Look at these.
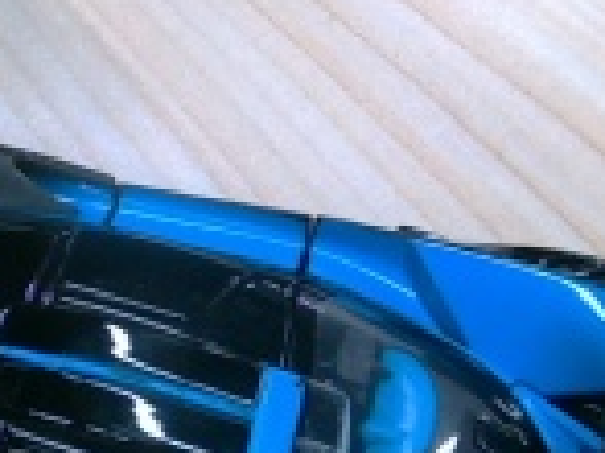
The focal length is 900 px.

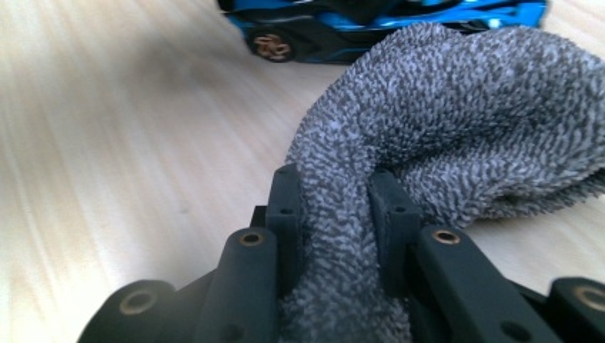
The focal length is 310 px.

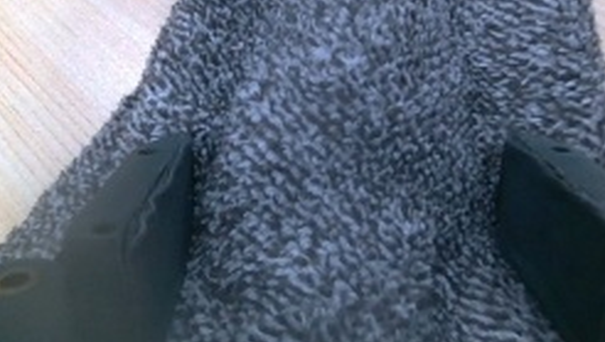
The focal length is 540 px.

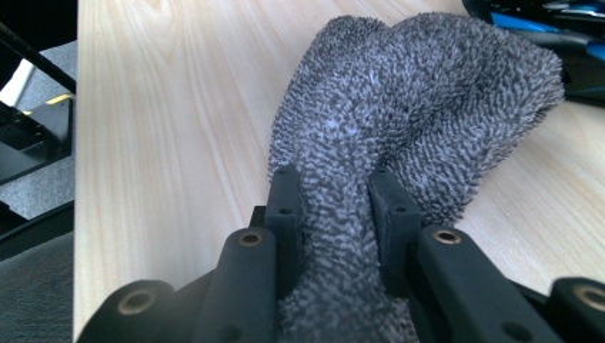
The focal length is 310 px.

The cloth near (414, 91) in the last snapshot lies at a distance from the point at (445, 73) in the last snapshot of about 1.1 cm.
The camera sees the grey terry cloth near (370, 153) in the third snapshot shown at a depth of 9.1 cm.
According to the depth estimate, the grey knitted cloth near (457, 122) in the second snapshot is 8.7 cm from the camera.
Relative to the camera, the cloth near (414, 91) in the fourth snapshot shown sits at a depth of 9.5 cm.
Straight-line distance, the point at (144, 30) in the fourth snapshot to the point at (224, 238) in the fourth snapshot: 19.3 cm.
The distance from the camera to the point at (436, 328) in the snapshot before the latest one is 8.4 cm.
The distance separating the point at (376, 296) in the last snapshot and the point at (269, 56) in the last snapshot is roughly 16.6 cm.
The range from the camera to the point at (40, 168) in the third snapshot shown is 12.4 cm.
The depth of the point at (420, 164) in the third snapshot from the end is 9.5 cm.
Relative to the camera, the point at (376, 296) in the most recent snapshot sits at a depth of 7.5 cm.
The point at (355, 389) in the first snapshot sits 9.8 cm from the camera.
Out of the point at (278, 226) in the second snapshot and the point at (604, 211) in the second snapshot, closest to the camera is the point at (278, 226) in the second snapshot.
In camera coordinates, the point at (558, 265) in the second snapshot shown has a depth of 10.5 cm.
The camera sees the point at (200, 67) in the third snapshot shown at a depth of 10.5 cm.
